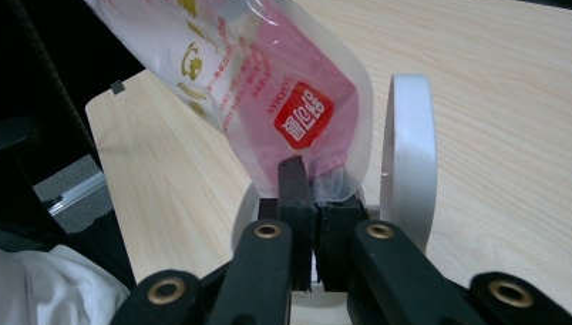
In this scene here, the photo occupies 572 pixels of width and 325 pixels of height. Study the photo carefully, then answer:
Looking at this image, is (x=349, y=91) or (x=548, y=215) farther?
(x=548, y=215)

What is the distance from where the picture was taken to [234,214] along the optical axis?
0.315 meters

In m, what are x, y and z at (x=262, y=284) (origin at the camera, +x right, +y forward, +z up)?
(-0.004, 0.054, -0.021)

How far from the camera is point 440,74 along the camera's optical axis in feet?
1.236

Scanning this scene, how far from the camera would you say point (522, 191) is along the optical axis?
26.1 cm

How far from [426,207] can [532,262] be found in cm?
20.1

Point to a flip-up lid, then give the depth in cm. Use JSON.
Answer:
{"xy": [409, 156], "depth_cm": 9.2}

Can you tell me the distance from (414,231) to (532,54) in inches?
15.92

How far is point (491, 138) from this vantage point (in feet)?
0.987

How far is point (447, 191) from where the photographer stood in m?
0.276

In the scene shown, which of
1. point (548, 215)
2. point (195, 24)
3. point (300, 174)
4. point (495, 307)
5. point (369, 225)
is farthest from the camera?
point (548, 215)

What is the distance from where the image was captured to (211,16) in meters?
0.127

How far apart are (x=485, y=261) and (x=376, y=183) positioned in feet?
0.347

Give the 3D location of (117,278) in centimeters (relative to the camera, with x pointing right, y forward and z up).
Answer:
(-21.4, 38.5, -14.7)

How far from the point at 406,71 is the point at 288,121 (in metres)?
0.336

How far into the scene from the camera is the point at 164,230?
0.324 m

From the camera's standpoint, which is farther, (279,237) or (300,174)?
(300,174)

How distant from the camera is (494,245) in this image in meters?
0.239
